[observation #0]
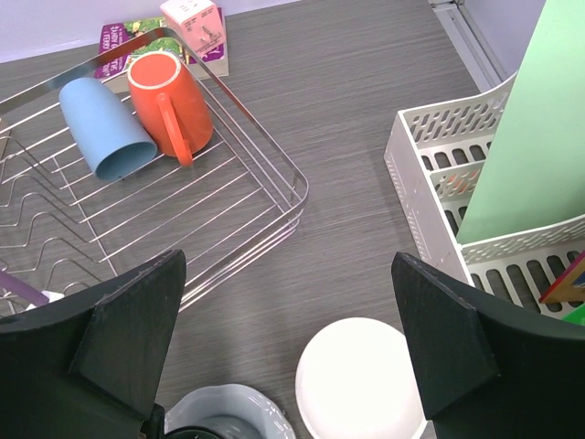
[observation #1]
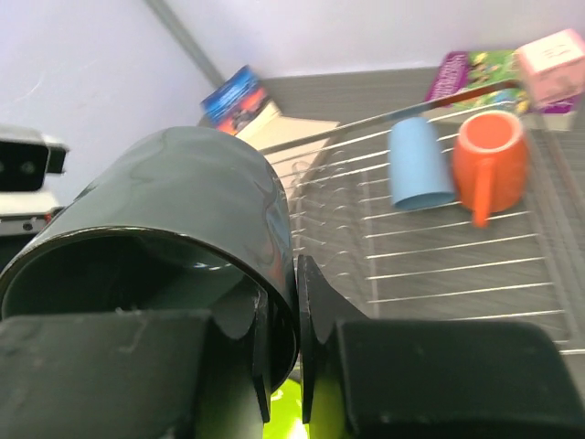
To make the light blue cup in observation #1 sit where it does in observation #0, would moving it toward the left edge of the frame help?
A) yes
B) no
A)
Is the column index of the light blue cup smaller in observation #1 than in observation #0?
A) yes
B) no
B)
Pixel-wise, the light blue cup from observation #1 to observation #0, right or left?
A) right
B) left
B)
